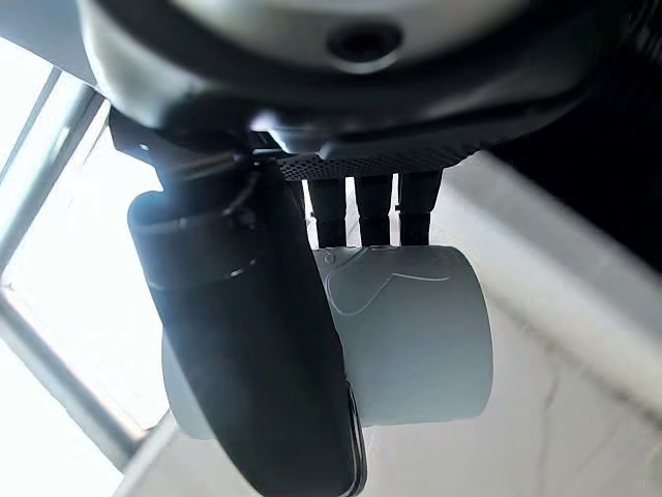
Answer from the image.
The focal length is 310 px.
Looking through the camera, the spot at pixel column 391, row 383 is about 9.5cm away.
The spot at pixel column 310, row 342 is at a depth of 7.7cm.
The distance of the spot at pixel column 349, row 72 from the spot at pixel column 340, row 418 is about 7.8cm.
The spot at pixel column 340, row 418 has a depth from the camera of 8.2cm.
The spot at pixel column 558, row 285 is more remote from the camera than the spot at pixel column 427, row 169 by 24.4cm.
The photo places the spot at pixel column 349, row 72 at a depth of 5.1cm.
A string stretched from the spot at pixel column 391, row 383 to the spot at pixel column 558, row 285 would measure 32.5cm.
The camera sees the spot at pixel column 402, row 309 at a depth of 9.8cm.
